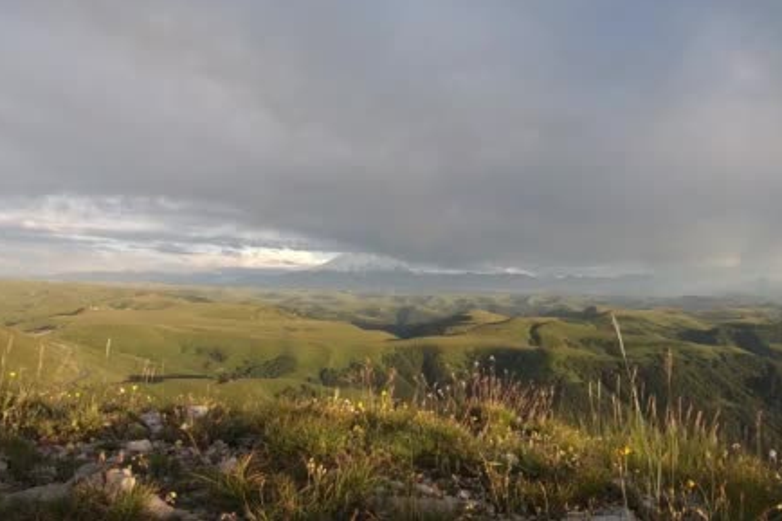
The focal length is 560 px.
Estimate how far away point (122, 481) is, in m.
5.234
